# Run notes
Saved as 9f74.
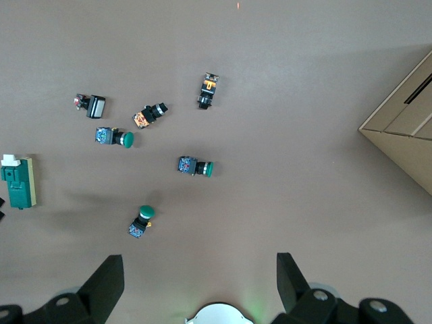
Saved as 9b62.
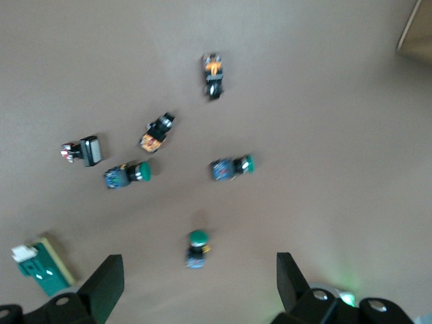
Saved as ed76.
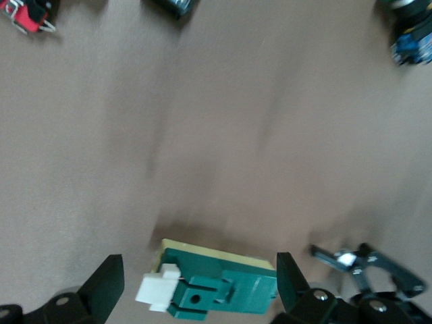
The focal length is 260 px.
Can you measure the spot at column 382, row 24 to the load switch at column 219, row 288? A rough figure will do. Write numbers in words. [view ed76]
Eleven inches.

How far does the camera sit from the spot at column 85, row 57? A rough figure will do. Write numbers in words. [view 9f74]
Twenty-three inches.

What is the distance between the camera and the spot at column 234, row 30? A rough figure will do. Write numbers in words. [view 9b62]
Eighteen inches.

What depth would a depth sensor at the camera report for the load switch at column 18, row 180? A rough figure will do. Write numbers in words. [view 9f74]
Twenty-four inches.

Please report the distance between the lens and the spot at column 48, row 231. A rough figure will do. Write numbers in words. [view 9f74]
Twenty-seven inches.

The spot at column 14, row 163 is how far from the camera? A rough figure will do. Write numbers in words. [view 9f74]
Twenty-four inches.

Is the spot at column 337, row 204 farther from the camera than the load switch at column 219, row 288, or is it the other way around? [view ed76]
The spot at column 337, row 204.

